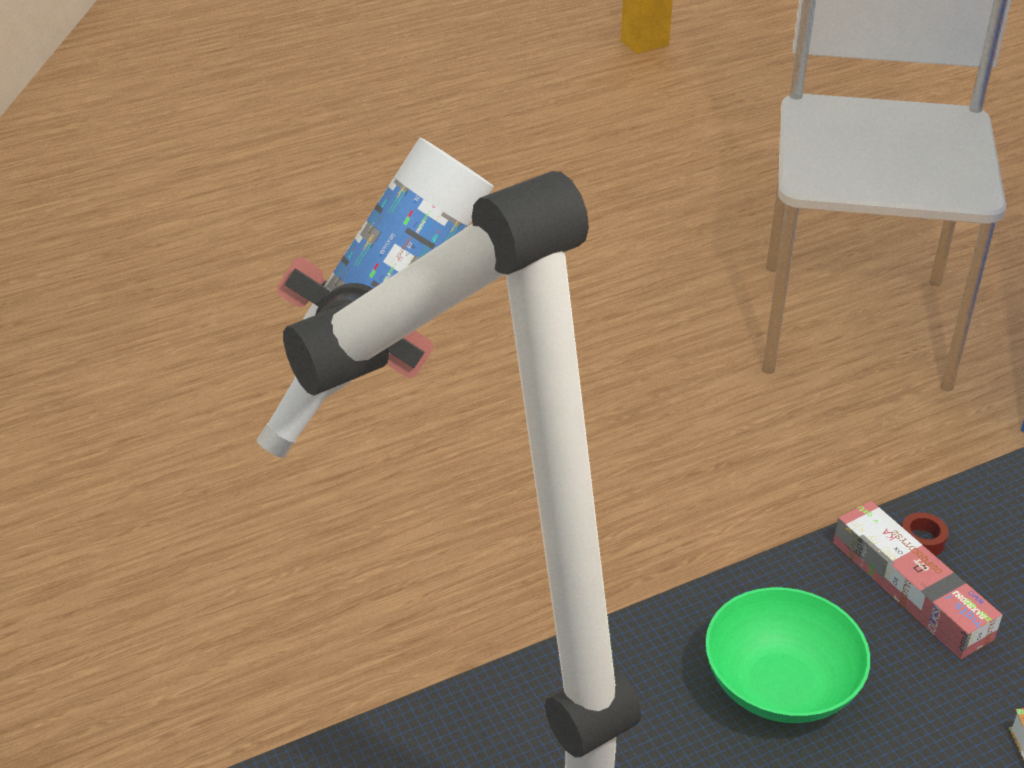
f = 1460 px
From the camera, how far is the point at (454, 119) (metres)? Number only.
4.00
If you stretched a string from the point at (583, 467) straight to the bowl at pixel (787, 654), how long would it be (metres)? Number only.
0.50
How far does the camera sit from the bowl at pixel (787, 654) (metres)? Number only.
1.44
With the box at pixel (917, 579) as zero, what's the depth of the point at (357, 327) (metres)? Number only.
-0.46
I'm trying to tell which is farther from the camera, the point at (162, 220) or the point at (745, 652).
point at (162, 220)
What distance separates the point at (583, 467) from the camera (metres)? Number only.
1.04
